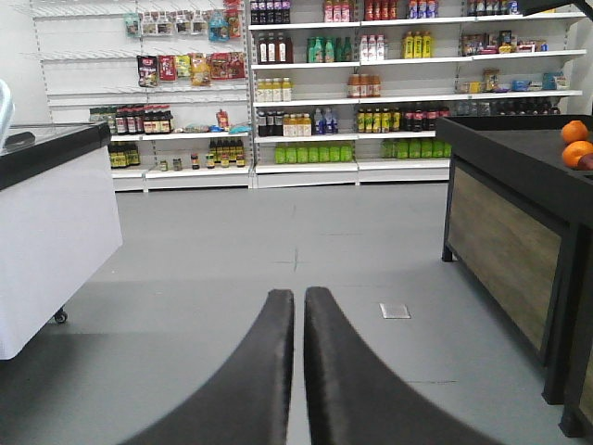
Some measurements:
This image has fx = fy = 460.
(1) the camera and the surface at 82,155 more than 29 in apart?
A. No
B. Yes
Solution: B
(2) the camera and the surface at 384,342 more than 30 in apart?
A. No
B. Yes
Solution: B
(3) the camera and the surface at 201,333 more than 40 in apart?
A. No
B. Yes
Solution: B
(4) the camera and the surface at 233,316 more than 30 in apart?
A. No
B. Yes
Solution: B
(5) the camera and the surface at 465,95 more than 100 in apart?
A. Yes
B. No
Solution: A
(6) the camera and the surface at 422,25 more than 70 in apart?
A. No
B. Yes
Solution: B
